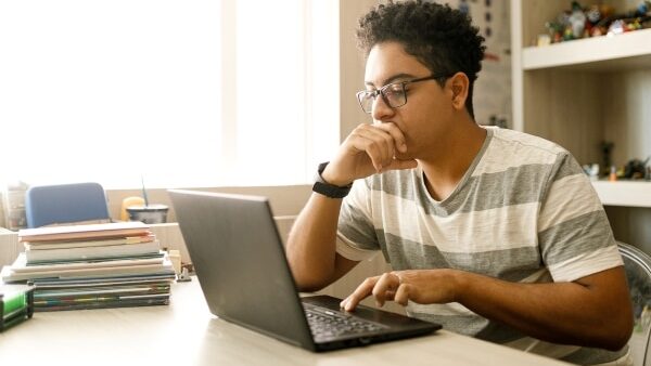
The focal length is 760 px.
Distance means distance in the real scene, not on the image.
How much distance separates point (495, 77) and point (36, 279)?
6.60ft

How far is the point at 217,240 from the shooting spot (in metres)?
1.12

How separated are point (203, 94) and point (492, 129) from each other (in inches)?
46.7

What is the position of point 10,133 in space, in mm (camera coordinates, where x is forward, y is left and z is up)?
(2180, 900, 141)

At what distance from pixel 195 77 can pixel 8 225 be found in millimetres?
759

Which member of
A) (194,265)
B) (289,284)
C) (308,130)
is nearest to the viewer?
(289,284)

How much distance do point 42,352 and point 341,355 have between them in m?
0.42

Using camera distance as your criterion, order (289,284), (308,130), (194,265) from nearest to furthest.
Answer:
1. (289,284)
2. (194,265)
3. (308,130)

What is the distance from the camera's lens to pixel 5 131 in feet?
7.13

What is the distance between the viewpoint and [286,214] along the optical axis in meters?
2.54

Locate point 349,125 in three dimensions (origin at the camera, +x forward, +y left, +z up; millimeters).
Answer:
(2615, -84, 199)

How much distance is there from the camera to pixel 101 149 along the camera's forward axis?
2320 millimetres

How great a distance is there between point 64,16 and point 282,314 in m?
1.60

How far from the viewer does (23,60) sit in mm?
2207

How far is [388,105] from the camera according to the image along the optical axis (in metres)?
1.54

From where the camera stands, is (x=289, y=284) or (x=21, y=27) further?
(x=21, y=27)

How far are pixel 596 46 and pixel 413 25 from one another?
3.55ft

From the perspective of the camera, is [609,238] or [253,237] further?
[609,238]

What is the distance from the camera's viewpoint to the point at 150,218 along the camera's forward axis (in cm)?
205

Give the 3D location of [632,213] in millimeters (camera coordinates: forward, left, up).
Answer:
(2787, -1119, -113)

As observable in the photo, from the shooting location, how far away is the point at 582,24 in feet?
8.35

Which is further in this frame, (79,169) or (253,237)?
(79,169)

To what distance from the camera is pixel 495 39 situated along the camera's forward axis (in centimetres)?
288
